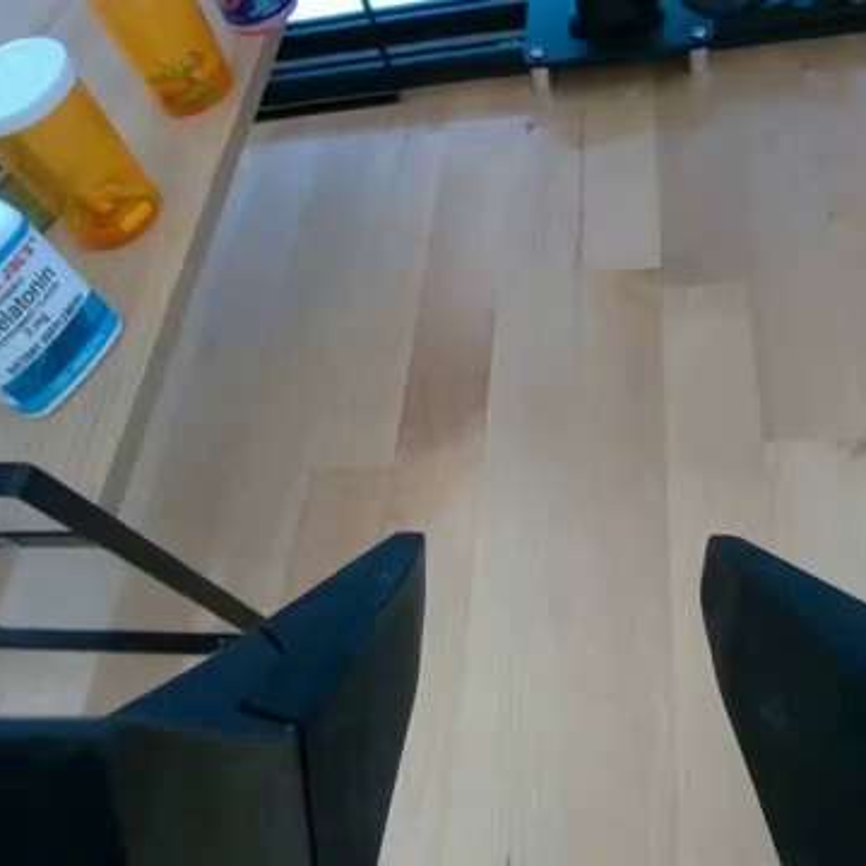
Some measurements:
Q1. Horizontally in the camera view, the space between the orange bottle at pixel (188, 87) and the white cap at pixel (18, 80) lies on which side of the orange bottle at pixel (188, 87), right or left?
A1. Left

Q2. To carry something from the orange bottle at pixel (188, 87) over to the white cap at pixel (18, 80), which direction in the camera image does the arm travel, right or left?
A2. Left

